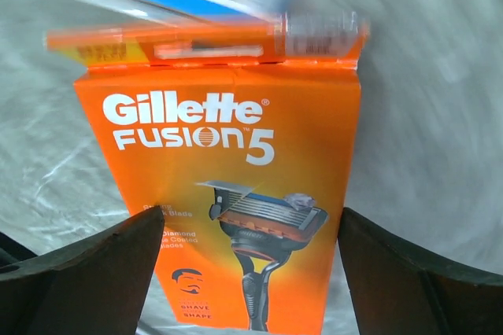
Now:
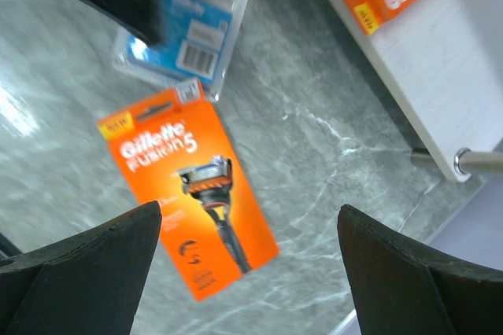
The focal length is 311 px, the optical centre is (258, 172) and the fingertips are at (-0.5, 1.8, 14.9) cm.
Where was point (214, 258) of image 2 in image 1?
[220, 299]
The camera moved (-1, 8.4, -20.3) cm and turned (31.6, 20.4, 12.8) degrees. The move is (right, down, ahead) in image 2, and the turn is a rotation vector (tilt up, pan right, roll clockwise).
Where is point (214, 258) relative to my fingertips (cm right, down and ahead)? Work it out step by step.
Match in image 1: (220, 299)
Lens distortion: small
With the camera's turn undone = (220, 299) rotated by (-31.6, -20.4, -12.8) degrees = (113, 677)
Disparity in y = 677 - 258 = 419 px
Pixels from centre = 677 - 172 = 505 px
Depth = (focal length · move down - pixels from centre · move ahead) / disparity = (311 · 8.4 - 505 · (-20.3)) / 419 = (2612.4 - (-10251.5)) / 419 = 12863.9 / 419 = 30.7 cm
Right of the camera = (x - centre x) · depth / focal length = (214 - 258) · 30.7 / 311 = -4.3 cm
Down from the camera = (y - centre y) · depth / focal length = (258 - 172) · 30.7 / 311 = 8.5 cm
Offset = (right, down, depth) - fingertips = (-4.3, 8.5, 30.7) - (-0.5, 1.8, 14.9) = (-3.8, 6.7, 15.8) cm
If I closed now, would that point be between the fingertips? no
